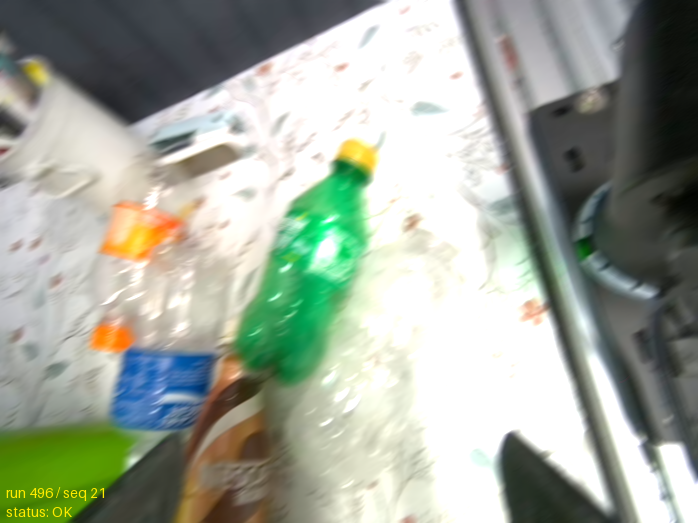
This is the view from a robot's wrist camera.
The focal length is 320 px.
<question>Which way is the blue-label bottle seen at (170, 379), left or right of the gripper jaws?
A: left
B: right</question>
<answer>A</answer>
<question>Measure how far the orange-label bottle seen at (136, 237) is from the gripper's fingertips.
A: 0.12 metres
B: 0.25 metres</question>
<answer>B</answer>
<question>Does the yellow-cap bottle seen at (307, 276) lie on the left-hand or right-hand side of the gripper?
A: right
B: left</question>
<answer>B</answer>
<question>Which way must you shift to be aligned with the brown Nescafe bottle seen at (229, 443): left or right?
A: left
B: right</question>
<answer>A</answer>
